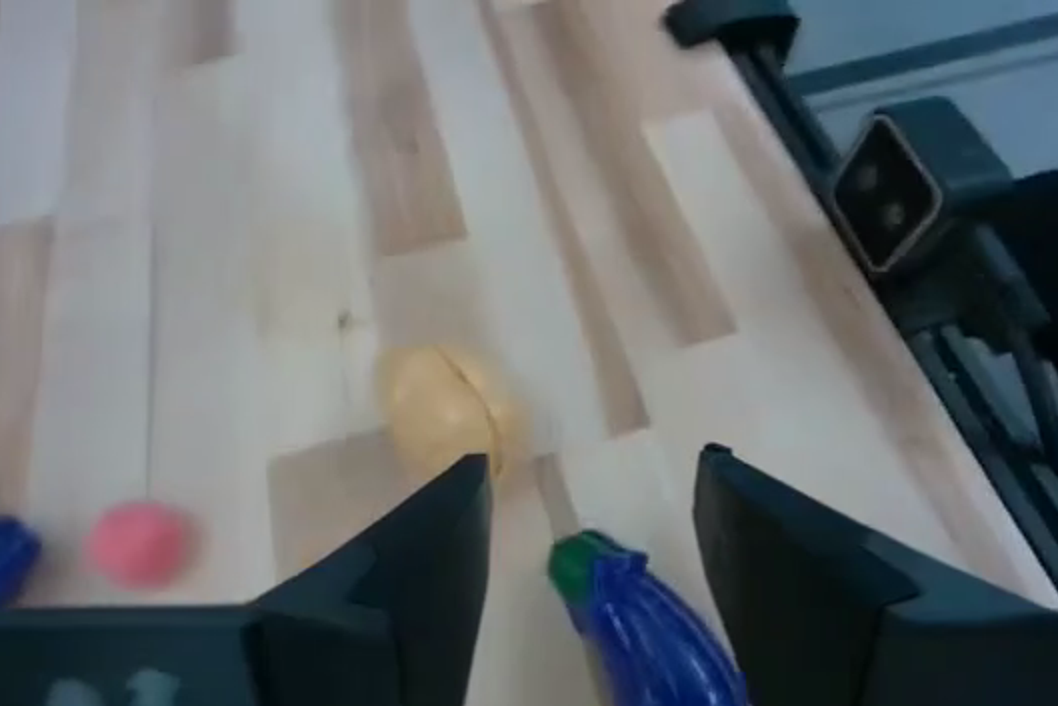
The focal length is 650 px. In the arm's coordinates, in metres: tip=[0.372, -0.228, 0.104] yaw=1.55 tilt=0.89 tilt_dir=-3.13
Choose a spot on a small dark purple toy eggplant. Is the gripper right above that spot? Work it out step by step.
Small dark purple toy eggplant: at (653, 625)
Spot straight below the gripper: (576, 593)
Offset right in the picture ~ 0.020 m
Offset up in the picture ~ -0.010 m
Picture right, in the arm's axes = (cos(yaw), sin(yaw)) = (cos(1.55), sin(1.55)) = (0.021, 1.000)
Picture up, in the arm's axes = (-sin(yaw), cos(yaw)) = (-1.000, 0.021)
Move = offset right * picture right + offset up * picture up = 0.020 * (0.021, 1.000) + (-0.010) * (-1.000, 0.021) = (0.010, 0.020) m
Target = tip + move = (0.372, -0.228) + (0.010, 0.020) = (0.382, -0.208) m
Length of the move = sqrt(0.010**2 + 0.020**2) = 0.022 m
Lined up (within 0.02 m)? 0.022 >= 0.02, so no
